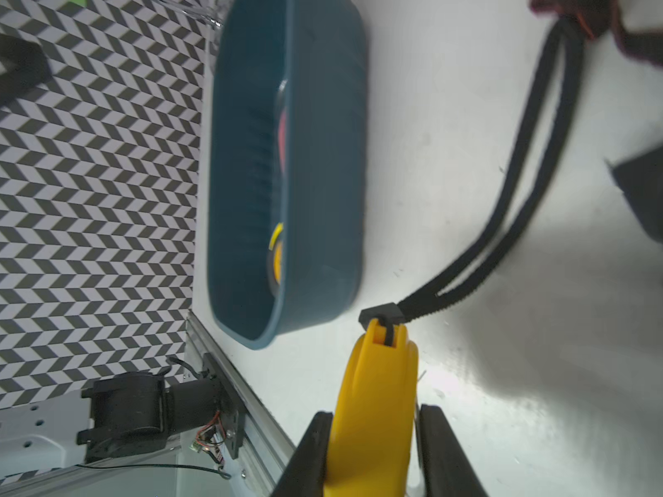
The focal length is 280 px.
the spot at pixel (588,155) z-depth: 9.5 centimeters
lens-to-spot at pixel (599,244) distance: 9.0 centimeters
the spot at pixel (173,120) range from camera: 60.9 centimeters
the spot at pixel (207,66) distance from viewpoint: 62.6 centimeters
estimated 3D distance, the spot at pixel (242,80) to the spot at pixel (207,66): 44.0 centimeters
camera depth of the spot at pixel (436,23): 15.2 centimeters
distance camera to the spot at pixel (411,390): 7.0 centimeters
